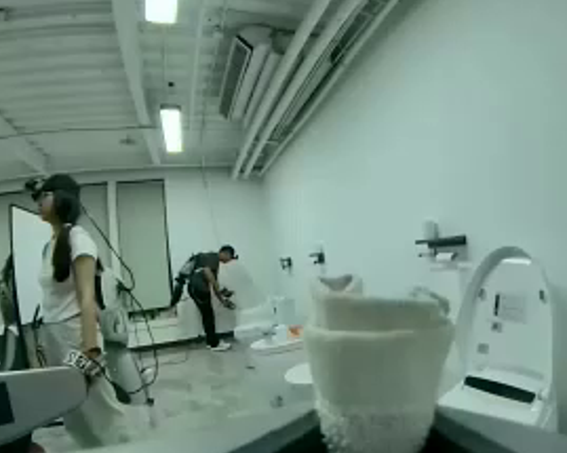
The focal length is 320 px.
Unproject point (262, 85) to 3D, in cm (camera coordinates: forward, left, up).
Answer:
(289.8, 22.8, 129.0)

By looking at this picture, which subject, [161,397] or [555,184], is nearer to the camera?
[555,184]

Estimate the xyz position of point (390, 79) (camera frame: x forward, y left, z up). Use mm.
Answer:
(1904, -653, 973)

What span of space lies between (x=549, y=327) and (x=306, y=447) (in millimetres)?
1119

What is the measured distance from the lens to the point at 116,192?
4.952 m

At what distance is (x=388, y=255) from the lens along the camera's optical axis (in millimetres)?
2026

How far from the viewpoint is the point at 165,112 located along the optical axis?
3.065 metres

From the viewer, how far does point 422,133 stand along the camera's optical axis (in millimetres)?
1632

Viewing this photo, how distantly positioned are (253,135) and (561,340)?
3615 millimetres

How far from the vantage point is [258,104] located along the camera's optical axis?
3255mm

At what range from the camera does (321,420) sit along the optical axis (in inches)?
3.36

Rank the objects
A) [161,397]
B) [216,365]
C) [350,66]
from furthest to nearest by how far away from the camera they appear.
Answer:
[216,365] → [161,397] → [350,66]

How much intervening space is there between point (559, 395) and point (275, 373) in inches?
71.78

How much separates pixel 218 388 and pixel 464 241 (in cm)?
255.5

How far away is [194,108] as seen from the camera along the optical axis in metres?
3.419

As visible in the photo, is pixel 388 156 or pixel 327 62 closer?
pixel 388 156

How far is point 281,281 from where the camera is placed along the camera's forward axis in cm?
469.7

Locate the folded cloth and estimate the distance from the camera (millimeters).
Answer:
(378, 395), 76 millimeters
